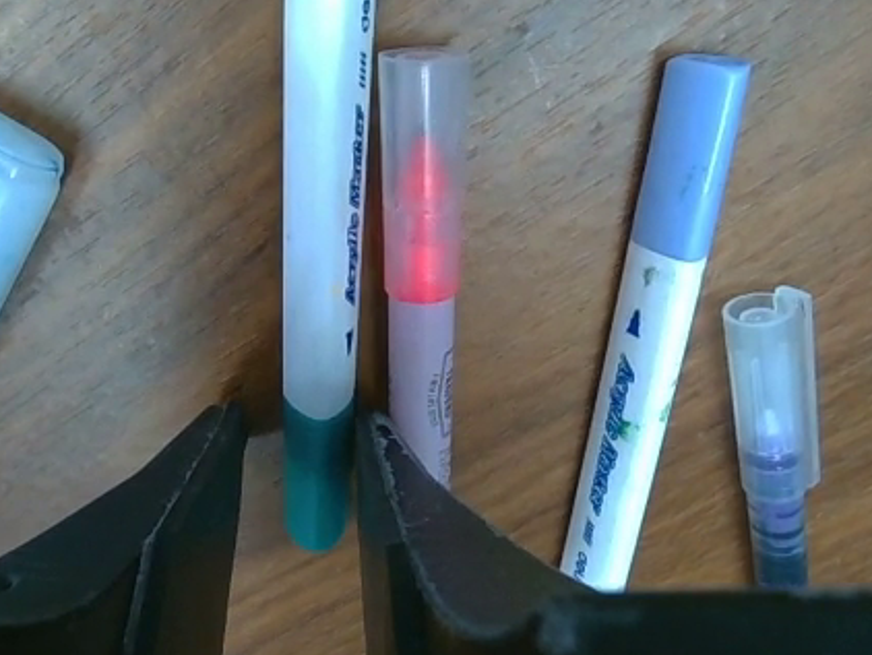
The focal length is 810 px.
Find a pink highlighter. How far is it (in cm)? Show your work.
Location: (422, 79)
Opposite edges: (385, 266), (457, 266)
Apparent span = 457 − 385 = 72 px
Actual span ≈ 1.1 cm
Depth = focal length × actual span / apparent span = 810 × 1.1 / 72 = 12.4 cm
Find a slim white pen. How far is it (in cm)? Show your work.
Location: (703, 94)
Opposite edges: (613, 312), (688, 328)
Apparent span = √((688 − 613)² + (328 − 312)²) = 77 px
Actual span ≈ 1.2 cm
Depth = focal length × actual span / apparent span = 810 × 1.2 / 77 = 12.6 cm
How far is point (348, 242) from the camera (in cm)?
12.8
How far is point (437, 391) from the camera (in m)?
0.14
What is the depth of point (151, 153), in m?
0.13
